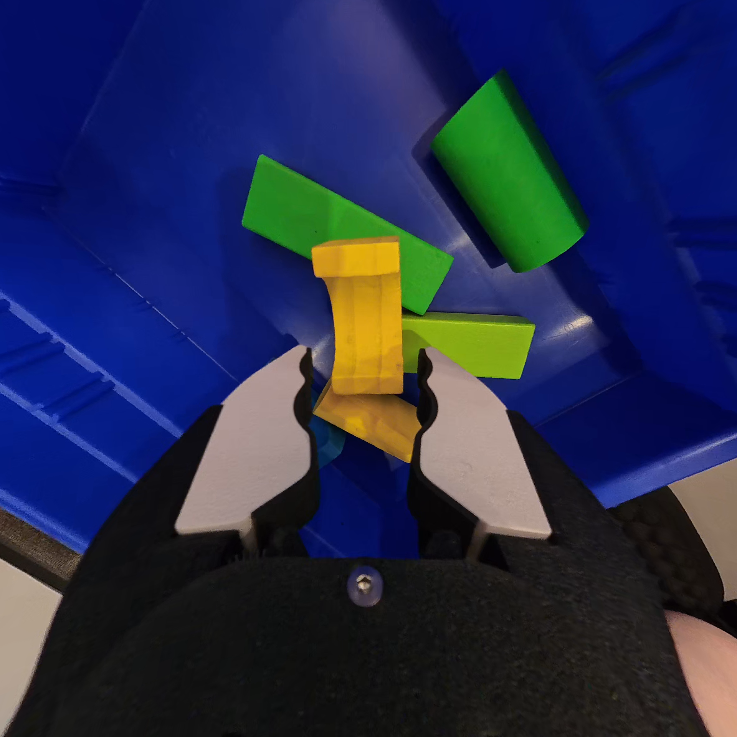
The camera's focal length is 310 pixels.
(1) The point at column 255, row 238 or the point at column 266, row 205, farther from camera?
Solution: point at column 255, row 238
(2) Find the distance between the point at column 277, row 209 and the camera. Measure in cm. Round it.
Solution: 13
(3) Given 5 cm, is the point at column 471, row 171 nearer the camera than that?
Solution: No.
